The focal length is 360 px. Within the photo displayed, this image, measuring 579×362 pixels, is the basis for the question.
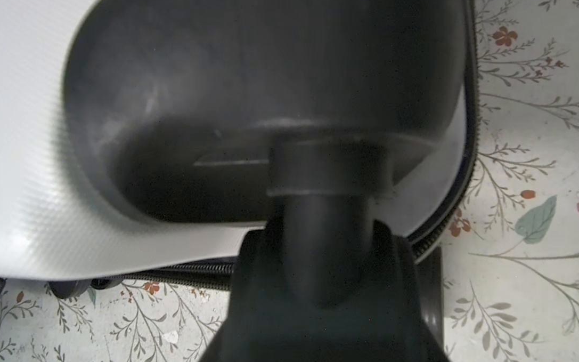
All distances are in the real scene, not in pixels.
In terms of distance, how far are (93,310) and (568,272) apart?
1.266 ft

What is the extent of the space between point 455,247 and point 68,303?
355 mm

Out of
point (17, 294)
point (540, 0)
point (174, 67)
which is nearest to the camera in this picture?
point (174, 67)

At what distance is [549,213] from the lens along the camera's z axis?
0.714ft

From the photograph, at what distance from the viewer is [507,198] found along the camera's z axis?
22.8 centimetres

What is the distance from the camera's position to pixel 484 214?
233 mm

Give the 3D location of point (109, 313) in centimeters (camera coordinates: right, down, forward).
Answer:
(-16.0, 10.9, 35.9)

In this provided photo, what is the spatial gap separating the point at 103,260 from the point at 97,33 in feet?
0.152

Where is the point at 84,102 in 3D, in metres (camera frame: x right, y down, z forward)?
(-0.037, -0.014, 0.068)

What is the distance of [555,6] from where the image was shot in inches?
8.50

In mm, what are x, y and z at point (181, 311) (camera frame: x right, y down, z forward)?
(-88, 100, 327)

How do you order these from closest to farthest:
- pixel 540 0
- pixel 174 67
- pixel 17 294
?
pixel 174 67 < pixel 540 0 < pixel 17 294

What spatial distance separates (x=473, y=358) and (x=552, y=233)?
3.57 inches

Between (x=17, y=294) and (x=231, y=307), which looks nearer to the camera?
(x=231, y=307)

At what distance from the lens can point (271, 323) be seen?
0.226 ft

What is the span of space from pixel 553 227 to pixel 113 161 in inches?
9.86

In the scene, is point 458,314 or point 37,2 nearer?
point 37,2

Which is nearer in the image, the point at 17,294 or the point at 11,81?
the point at 11,81

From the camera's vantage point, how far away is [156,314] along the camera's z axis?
33.8 centimetres

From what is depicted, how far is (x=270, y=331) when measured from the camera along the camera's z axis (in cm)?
6.9

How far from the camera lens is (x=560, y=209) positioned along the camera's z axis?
8.48 inches

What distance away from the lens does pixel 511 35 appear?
0.746 feet
